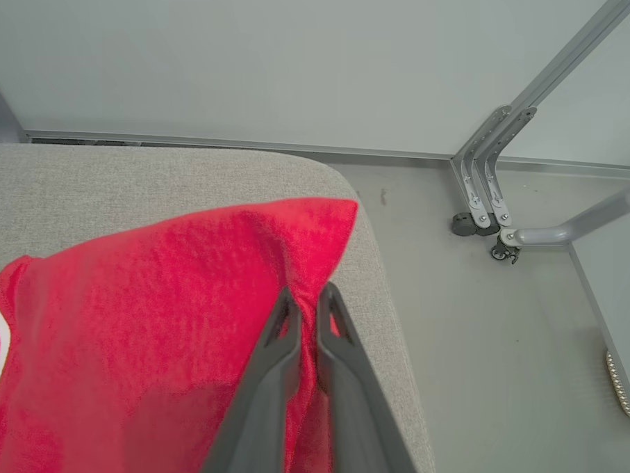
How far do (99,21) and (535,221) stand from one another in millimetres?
1018

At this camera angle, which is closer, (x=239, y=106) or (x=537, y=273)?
(x=239, y=106)

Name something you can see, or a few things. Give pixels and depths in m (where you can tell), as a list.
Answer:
- pale floor (511,346): 0.746 m
- garment (157,311)

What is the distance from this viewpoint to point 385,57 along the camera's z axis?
1.970 feet

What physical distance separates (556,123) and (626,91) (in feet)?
0.471

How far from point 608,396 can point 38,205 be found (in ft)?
3.542

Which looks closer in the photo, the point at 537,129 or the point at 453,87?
the point at 453,87

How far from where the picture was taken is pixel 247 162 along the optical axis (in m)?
0.354

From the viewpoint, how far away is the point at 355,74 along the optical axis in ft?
2.031

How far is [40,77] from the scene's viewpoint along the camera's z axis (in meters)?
0.522

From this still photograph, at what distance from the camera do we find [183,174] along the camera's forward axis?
0.319 meters

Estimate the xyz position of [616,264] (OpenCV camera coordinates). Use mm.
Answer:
(624, 58, 716)

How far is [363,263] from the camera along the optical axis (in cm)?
30.9

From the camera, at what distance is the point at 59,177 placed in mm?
280

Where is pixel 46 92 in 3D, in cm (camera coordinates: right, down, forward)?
(-43.3, -23.3, 54.4)

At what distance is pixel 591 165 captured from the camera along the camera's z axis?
3.361ft

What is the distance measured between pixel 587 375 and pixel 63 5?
117.5 centimetres

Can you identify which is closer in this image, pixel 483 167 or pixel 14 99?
pixel 14 99
